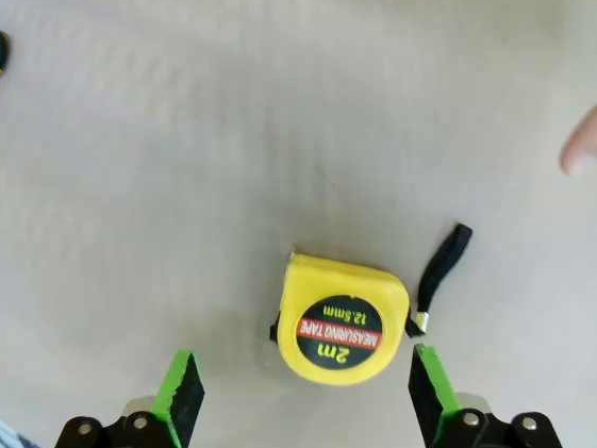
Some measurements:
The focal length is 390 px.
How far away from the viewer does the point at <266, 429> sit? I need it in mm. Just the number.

205

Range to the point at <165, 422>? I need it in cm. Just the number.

9.1

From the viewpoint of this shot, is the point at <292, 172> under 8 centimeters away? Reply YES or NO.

NO

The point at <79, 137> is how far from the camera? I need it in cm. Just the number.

16.3

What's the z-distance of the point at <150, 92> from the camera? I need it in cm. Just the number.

16.0

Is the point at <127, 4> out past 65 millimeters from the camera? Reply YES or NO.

YES

